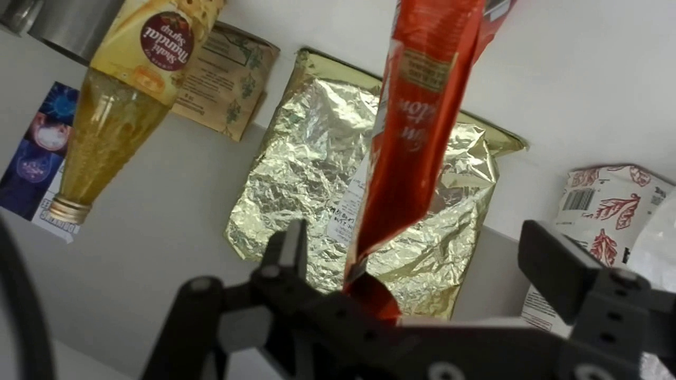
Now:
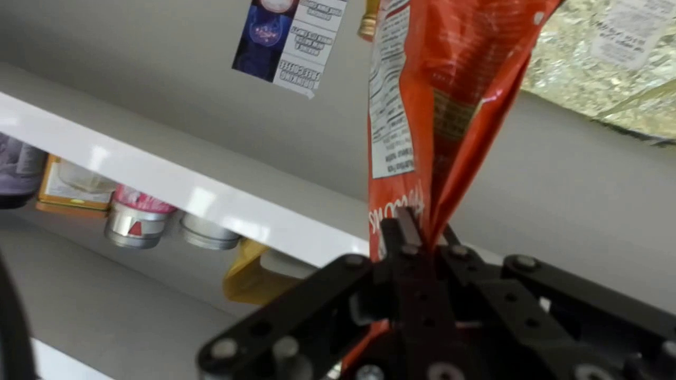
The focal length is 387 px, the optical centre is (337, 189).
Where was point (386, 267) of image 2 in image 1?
on the gripper
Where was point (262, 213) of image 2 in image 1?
out of view
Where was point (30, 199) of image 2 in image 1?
out of view
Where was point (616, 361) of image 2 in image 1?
on the gripper
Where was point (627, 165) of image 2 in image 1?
hidden
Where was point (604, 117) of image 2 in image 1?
hidden
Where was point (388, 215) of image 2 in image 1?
moved
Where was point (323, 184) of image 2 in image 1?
[74, 336]
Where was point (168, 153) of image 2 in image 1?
out of view
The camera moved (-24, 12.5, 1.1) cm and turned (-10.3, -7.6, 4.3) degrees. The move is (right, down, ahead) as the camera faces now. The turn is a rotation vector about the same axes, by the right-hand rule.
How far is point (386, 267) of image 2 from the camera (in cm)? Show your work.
In image 1: it moves with the camera, so can't triangulate
Depth ≈ 12.7 cm
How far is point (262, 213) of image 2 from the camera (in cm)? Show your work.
In image 1: out of view, so can't triangulate
Depth ≈ 35.7 cm
